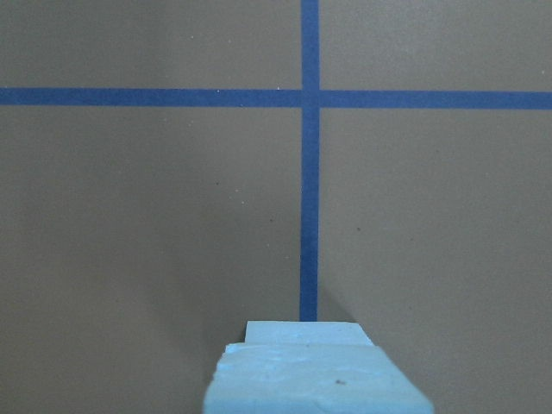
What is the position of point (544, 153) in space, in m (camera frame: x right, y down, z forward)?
(0.150, -0.031, 0.223)

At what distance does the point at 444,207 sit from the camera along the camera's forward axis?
22.3 centimetres

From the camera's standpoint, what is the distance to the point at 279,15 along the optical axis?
0.222 m

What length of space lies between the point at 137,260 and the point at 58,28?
5.41 inches

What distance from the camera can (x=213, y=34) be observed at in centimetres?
22.3

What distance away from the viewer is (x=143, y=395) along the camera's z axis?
225 mm

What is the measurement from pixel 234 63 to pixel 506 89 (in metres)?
0.153

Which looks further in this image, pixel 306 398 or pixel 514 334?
pixel 514 334

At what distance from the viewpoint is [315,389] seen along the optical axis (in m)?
0.127

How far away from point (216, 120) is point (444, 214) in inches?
5.43

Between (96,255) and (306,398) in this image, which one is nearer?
(306,398)

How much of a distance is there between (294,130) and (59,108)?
5.20 inches

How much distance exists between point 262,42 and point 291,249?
116 millimetres

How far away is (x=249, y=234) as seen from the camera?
224 mm

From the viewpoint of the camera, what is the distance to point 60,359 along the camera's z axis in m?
0.225

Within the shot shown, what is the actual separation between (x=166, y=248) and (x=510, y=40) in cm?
22.4

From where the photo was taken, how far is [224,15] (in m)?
0.222

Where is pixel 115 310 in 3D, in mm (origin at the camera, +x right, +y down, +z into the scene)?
(-90, 57, 224)

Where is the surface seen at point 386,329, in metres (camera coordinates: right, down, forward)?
(0.062, 0.067, 0.224)

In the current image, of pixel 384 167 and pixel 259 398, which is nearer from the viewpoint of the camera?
pixel 259 398

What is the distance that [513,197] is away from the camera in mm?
223
